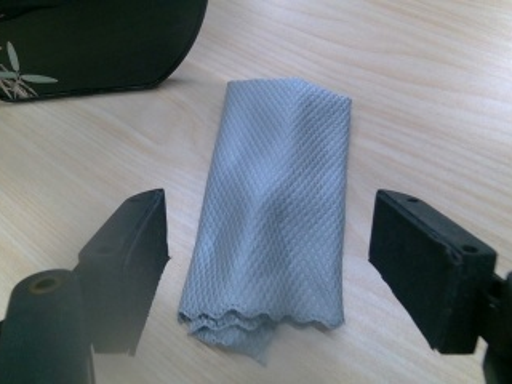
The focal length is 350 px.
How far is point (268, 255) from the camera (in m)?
0.15
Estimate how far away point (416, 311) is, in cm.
8.2
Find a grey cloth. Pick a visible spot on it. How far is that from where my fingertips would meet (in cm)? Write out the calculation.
Where the fingertips would meet: at (267, 211), depth ≈ 11.2 cm
Grey cloth: at (277, 210), depth ≈ 16.0 cm
Ahead = object depth - fingertip depth = 16.0 - 11.2 = 4.8 cm
Right of the fingertips ≈ 0.9 cm
Down from the fingertips ≈ 0.2 cm
Distance = sqrt(ahead^2 + right^2 + down^2) = sqrt(4.8^2 + 0.9^2 + 0.2^2) = 4.9 cm
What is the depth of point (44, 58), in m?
0.20
